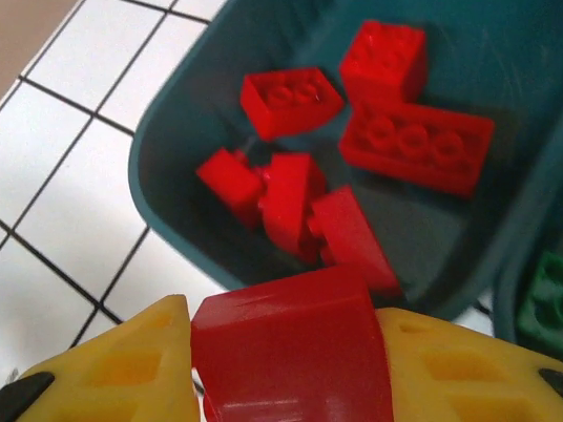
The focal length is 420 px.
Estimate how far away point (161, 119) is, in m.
0.20
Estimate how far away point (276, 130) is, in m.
0.23
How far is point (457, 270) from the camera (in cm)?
18.5
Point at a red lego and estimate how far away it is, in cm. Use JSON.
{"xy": [288, 349], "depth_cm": 7.4}
